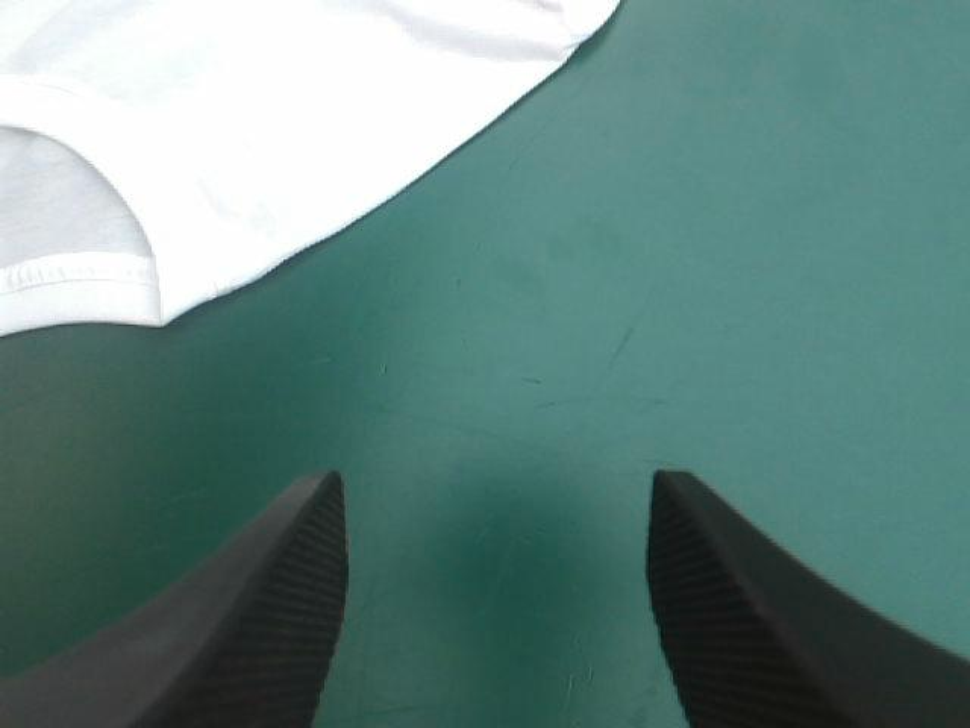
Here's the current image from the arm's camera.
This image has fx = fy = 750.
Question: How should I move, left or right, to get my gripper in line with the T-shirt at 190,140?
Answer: Left, as far as I can tell.

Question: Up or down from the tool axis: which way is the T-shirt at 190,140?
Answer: The gripper should go up.

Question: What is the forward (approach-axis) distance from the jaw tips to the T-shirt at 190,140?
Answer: 208 millimetres along the approach axis.

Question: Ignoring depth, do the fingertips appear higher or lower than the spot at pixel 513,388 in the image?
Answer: In the image, the fingertips appear lower than the spot at pixel 513,388.

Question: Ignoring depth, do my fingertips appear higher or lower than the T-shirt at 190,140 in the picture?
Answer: The fingertips are lower in the picture.

